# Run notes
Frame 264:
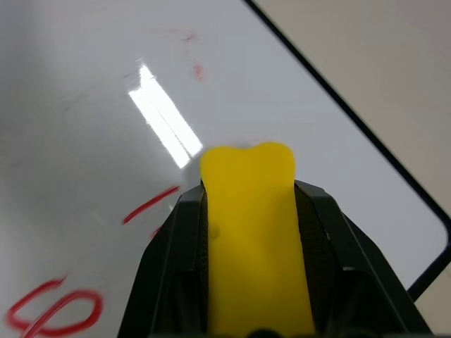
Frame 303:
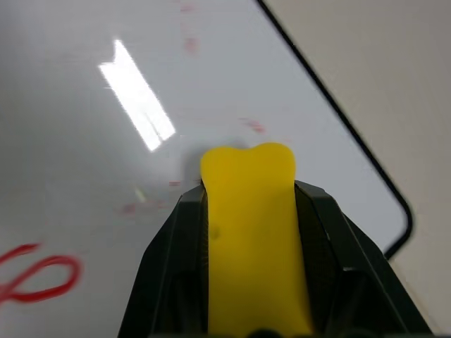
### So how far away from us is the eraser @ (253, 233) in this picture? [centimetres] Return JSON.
{"answer_cm": 8.6}

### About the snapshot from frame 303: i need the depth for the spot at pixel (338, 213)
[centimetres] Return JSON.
{"answer_cm": 7.4}

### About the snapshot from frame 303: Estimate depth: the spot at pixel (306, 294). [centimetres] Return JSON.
{"answer_cm": 7.7}

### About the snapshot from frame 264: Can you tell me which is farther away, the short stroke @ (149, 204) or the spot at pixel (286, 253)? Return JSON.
{"answer": "short stroke @ (149, 204)"}

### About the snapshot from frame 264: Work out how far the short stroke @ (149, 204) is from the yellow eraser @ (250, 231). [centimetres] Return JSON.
{"answer_cm": 4.9}

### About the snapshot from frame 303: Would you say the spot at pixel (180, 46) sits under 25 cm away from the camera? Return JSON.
{"answer": true}

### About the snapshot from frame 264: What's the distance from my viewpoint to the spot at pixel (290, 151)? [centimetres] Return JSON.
{"answer_cm": 10.2}

